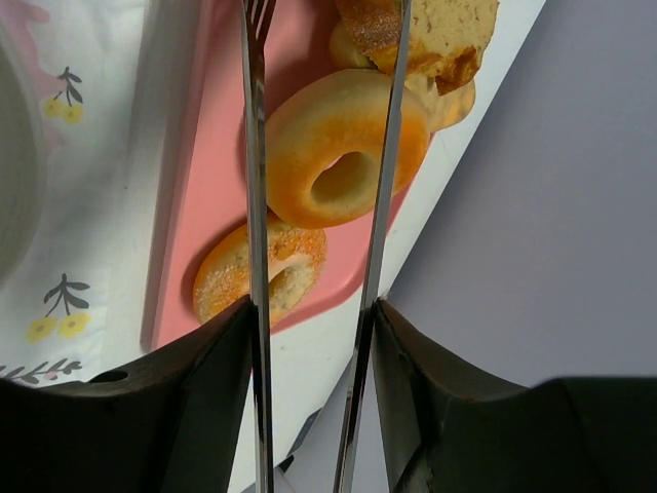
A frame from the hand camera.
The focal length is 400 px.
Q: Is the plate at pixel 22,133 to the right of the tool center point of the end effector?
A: no
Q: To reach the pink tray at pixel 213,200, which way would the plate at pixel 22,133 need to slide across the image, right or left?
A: right
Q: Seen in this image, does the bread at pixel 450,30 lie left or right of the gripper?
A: right
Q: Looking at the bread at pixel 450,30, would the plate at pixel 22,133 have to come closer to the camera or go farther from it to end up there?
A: farther
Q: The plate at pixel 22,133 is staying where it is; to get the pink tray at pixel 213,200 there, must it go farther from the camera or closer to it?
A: closer
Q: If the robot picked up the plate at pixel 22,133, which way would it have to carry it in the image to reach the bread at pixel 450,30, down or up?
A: up
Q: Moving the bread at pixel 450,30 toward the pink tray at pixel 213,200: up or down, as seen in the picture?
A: down
